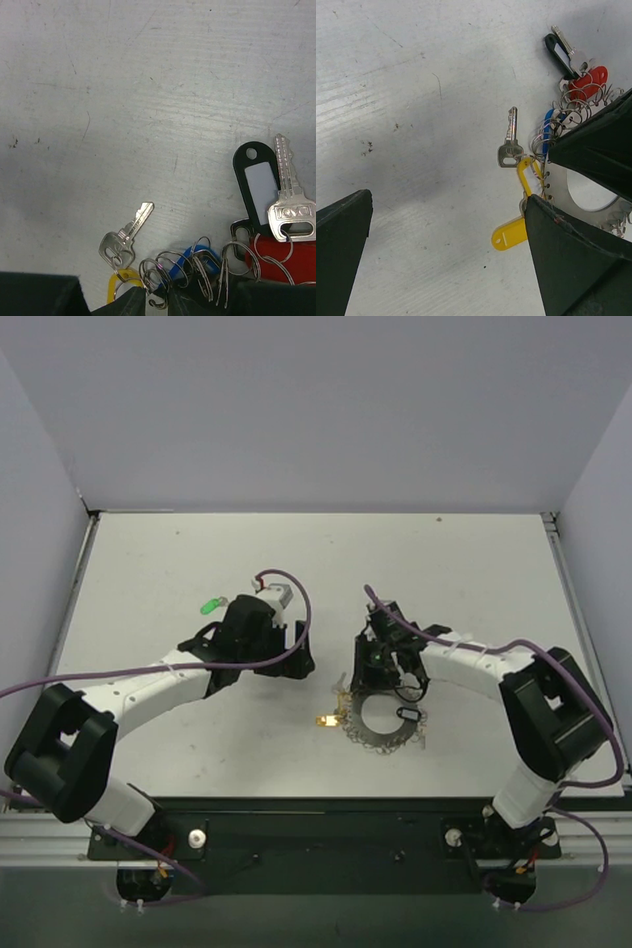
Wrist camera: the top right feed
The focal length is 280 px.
Q1. How far does the blue key at <549, 124> sit from the yellow key at <508, 234>? No need to be exact.
A1. 4 in

Q2. Is the blue key at <549, 124> nearer than 20 in to the camera or not? Yes or no?
A2. yes

Q3. How far off is the red key at <586, 81> from whoever took this picture? No need to be exact.
A3. 11 in

Q4. Tell me the distance between the camera and the yellow key at <508, 234>. No need to be exact.
A4. 10 in

Q5. How far off is the point at <515, 135> from whoever took this picture? No need to be exact.
A5. 10 in

Q6. In terms of depth, which comes first from the camera: the point at <347, 132> or the point at <439, 290>?
A6. the point at <347, 132>

Q7. dist the red key at <586, 81> to the point at <483, 112>? No need to be exact.
A7. 4 in

Q8. Say which is nearer to the lens: the point at <525, 81> or the point at <323, 82>.
A8. the point at <323, 82>

